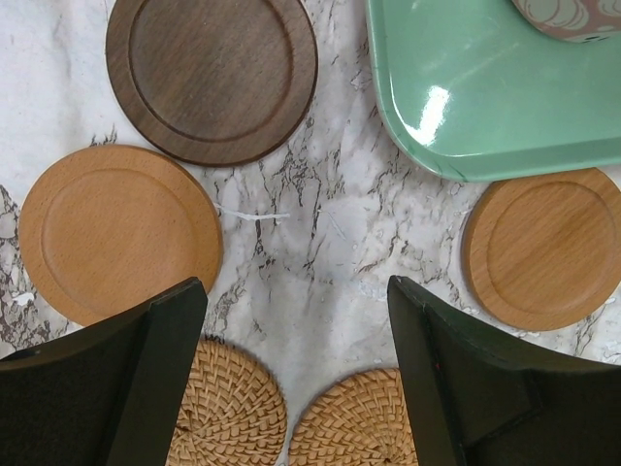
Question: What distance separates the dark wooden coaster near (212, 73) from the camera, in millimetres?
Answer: Somewhere near 165 millimetres.

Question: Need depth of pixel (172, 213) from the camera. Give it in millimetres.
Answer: Looks like 175 millimetres.

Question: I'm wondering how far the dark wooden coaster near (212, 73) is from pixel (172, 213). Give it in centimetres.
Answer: I'd say 6.5 centimetres.

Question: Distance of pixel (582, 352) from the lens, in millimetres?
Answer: Roughly 214 millimetres.

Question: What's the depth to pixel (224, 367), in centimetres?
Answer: Pixel (224, 367) sits about 19.2 centimetres away.

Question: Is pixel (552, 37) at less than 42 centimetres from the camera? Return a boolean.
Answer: true

